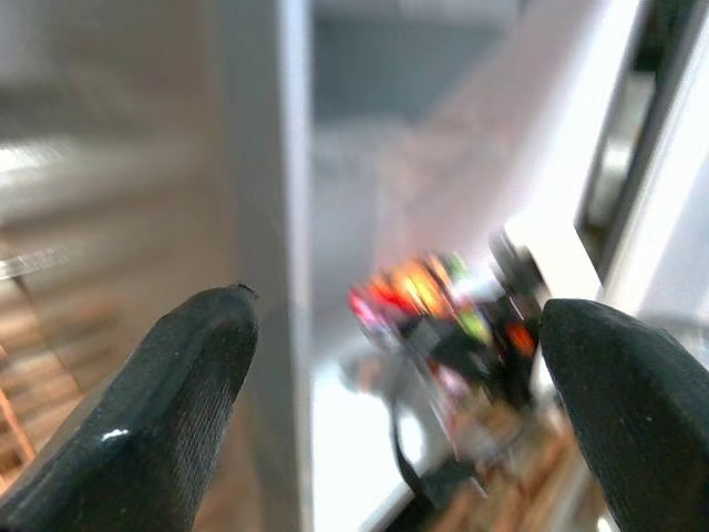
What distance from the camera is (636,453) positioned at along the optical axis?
70mm

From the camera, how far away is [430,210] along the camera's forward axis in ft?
1.720

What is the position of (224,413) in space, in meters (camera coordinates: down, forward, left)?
(0.027, 0.083, 0.025)

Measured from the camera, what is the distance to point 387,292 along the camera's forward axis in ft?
1.024

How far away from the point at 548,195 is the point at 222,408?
429 millimetres

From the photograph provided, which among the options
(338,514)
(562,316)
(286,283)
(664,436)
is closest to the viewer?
(664,436)

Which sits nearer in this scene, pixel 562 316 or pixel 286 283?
pixel 562 316

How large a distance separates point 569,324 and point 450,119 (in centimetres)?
42.2

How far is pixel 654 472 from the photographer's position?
6.6 cm

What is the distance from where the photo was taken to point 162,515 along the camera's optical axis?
0.063 m

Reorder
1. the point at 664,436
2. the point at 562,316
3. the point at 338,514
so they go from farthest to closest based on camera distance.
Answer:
the point at 338,514, the point at 562,316, the point at 664,436

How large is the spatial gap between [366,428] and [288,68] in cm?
28.0

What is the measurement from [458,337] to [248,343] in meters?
0.201

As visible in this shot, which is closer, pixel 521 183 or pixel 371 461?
pixel 371 461

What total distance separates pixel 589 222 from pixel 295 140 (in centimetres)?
39.0

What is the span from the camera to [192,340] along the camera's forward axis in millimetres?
70

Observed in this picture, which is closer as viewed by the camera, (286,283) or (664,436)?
(664,436)

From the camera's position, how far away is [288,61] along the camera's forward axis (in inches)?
4.52

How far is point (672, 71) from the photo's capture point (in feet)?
1.180

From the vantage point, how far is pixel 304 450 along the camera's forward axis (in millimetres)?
179

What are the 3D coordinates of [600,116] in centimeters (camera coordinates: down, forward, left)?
(-13.4, 39.7, -21.2)

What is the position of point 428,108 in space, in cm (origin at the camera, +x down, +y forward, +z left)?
(-17.1, 48.1, -7.1)

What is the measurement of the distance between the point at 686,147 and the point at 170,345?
43.8 centimetres
